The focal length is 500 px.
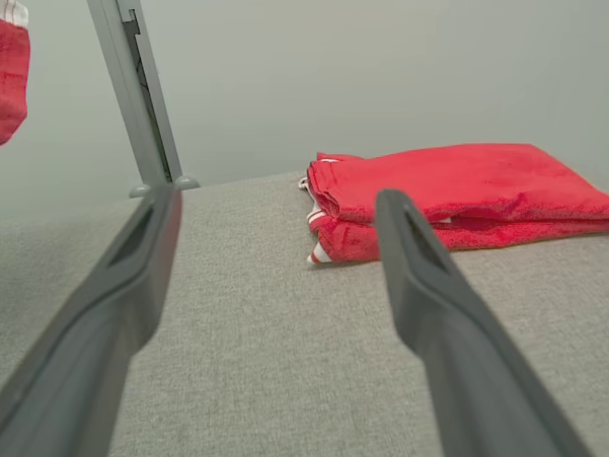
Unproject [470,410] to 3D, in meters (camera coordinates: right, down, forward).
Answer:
(0.022, 0.024, 0.068)

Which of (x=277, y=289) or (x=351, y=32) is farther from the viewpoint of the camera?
(x=351, y=32)

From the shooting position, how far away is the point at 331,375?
0.259 metres

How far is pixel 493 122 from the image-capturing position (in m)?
0.751

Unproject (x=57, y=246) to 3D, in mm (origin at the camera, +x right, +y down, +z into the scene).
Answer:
(-201, 15, 394)

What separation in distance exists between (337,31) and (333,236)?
0.437m

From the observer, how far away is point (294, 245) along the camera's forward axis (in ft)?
1.160

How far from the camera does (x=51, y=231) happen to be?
16.57 inches

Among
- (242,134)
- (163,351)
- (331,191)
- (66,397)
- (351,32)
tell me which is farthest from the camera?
(242,134)

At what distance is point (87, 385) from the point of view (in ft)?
0.216

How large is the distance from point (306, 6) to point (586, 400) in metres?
0.561

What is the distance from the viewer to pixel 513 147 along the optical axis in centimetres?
40.9

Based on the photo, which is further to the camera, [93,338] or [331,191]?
[331,191]

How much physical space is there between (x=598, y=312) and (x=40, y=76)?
0.683 m

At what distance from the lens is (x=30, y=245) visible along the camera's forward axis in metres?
0.400

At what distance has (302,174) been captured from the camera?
47.4 cm

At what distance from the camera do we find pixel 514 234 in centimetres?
33.3

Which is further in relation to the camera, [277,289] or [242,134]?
[242,134]

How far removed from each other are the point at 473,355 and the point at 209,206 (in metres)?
0.374

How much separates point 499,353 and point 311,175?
33.4 centimetres

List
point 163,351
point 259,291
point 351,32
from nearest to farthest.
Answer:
1. point 163,351
2. point 259,291
3. point 351,32

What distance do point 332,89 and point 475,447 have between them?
674 millimetres

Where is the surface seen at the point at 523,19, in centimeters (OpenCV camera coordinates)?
(30.5, -29.1, 66.9)
